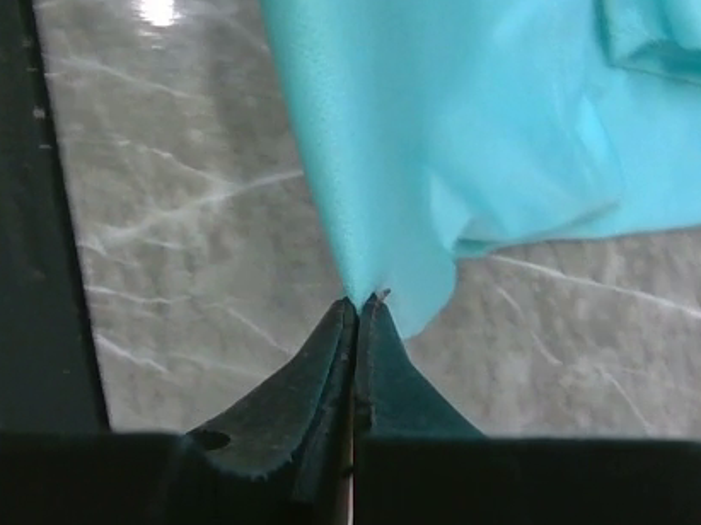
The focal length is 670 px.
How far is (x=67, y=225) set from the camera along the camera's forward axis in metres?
0.269

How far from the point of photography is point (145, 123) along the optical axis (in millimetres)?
262

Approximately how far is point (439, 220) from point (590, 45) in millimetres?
90

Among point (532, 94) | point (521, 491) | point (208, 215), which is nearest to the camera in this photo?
point (521, 491)

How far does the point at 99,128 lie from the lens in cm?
26.1

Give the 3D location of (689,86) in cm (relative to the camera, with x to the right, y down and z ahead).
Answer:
(13.5, -7.0, 25.7)

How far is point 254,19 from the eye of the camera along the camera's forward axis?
0.255 m

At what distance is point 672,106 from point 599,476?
0.267 m

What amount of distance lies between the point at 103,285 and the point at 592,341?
8.20 inches

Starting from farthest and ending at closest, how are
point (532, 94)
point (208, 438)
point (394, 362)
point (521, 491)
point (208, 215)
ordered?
point (208, 215) > point (532, 94) > point (394, 362) > point (208, 438) > point (521, 491)

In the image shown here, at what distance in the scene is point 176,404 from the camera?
0.289 m

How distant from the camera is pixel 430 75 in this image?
0.237 meters

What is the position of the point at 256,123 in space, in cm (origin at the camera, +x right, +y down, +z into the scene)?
(-3.7, -5.5, 26.4)

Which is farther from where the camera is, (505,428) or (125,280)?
(505,428)

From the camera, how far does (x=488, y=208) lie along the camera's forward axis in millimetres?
253

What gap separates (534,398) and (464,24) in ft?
0.534

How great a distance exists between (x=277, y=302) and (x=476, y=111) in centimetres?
11.2

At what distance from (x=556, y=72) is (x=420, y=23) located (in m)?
0.057

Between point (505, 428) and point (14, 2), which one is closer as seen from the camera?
point (14, 2)

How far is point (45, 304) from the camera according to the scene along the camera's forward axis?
27.4cm

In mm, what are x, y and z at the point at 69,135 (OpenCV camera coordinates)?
(-108, -49, 261)

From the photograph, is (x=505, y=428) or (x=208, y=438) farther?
(x=505, y=428)

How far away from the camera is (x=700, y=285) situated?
0.288 metres
